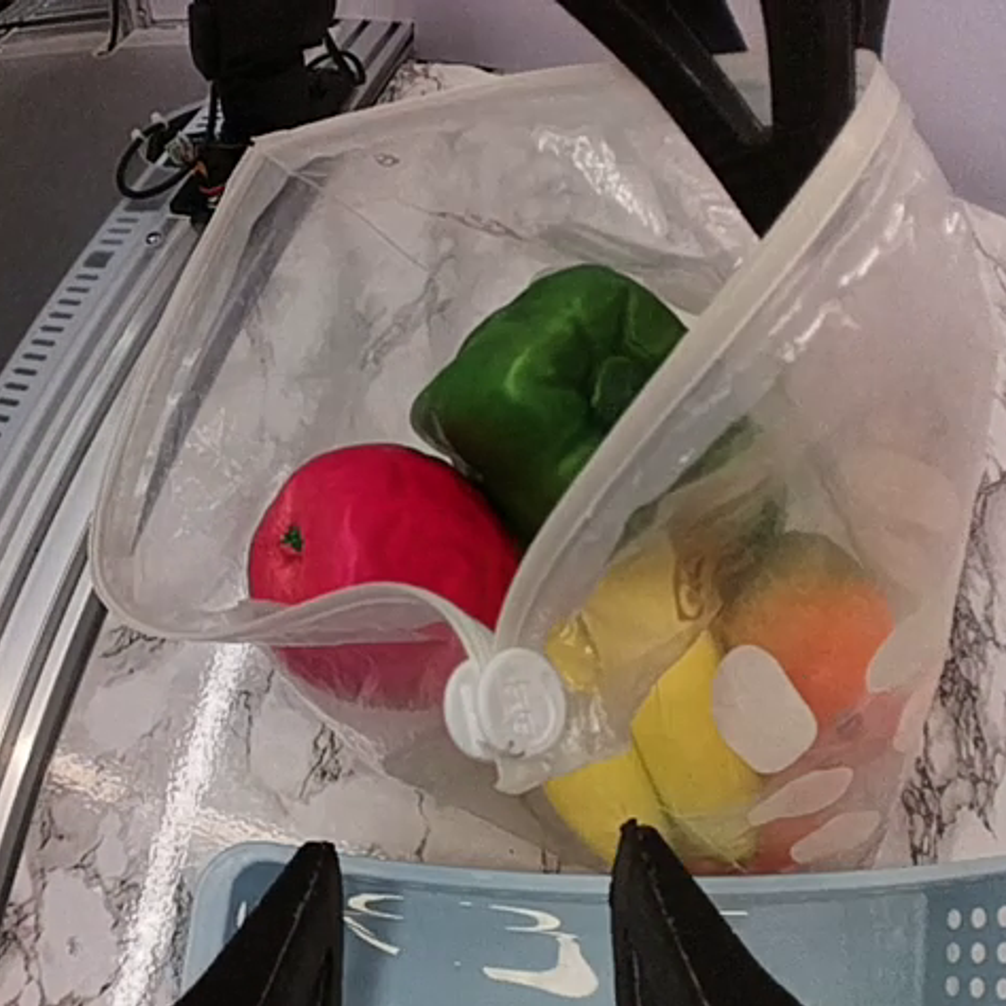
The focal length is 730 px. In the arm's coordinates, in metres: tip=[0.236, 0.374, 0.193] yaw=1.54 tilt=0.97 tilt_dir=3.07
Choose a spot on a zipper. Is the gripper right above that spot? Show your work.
Zipper: pixel (735, 342)
Where the gripper would land: (448, 880)
Gap right in the image ~ 0.029 m
Gap up in the image ~ 0.056 m
Image right, in the arm's axes = (cos(yaw), sin(yaw)) = (cos(1.54), sin(1.54)) = (0.031, 1.000)
Image up, in the arm's axes = (-sin(yaw), cos(yaw)) = (-1.000, 0.031)
Move = gap right * image right + gap up * image up = 0.029 * (0.031, 1.000) + 0.056 * (-1.000, 0.031) = (-0.055, 0.031) m
Target = tip + move = (0.236, 0.374) + (-0.055, 0.031) = (0.181, 0.405) m
Distance to move = sqrt((-0.055)**2 + 0.031**2) = 0.063 m
Lined up (within 0.02 m)? 0.063 >= 0.02, so no
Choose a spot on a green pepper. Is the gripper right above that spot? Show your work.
Green pepper: pixel (544, 383)
Where the gripper would land: (448, 880)
Gap right in the image ~ 0.022 m
Gap up in the image ~ 0.111 m
Image right, in the arm's axes = (cos(yaw), sin(yaw)) = (cos(1.54), sin(1.54)) = (0.031, 1.000)
Image up, in the arm's axes = (-sin(yaw), cos(yaw)) = (-1.000, 0.031)
Move = gap right * image right + gap up * image up = 0.022 * (0.031, 1.000) + 0.111 * (-1.000, 0.031) = (-0.110, 0.025) m
Target = tip + move = (0.236, 0.374) + (-0.110, 0.025) = (0.126, 0.399) m
Distance to move = sqrt((-0.110)**2 + 0.025**2) = 0.113 m
Lined up (within 0.02 m)? 0.113 >= 0.02, so no
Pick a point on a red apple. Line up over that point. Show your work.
Red apple: pixel (376, 552)
Where the gripper would land: (448, 880)
Gap right in the image ~ -0.018 m
Gap up in the image ~ 0.074 m
Image right, in the arm's axes = (cos(yaw), sin(yaw)) = (cos(1.54), sin(1.54)) = (0.031, 1.000)
Image up, in the arm's axes = (-sin(yaw), cos(yaw)) = (-1.000, 0.031)
Move = gap right * image right + gap up * image up = -0.018 * (0.031, 1.000) + 0.074 * (-1.000, 0.031) = (-0.075, -0.016) m
Target = tip + move = (0.236, 0.374) + (-0.075, -0.016) = (0.161, 0.358) m
Distance to move = sqrt((-0.075)**2 + (-0.016)**2) = 0.077 m
Lined up already (within 0.02 m)? 0.077 >= 0.02, so no
